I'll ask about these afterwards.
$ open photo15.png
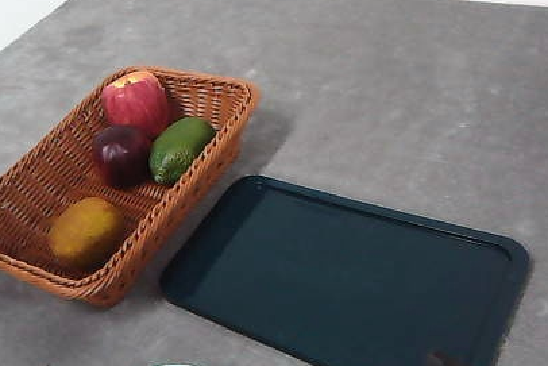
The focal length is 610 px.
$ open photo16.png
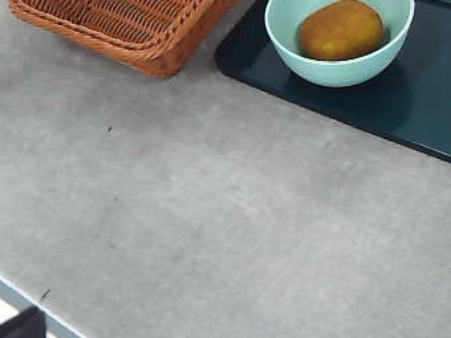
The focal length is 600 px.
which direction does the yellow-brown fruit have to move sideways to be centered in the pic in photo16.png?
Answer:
Left
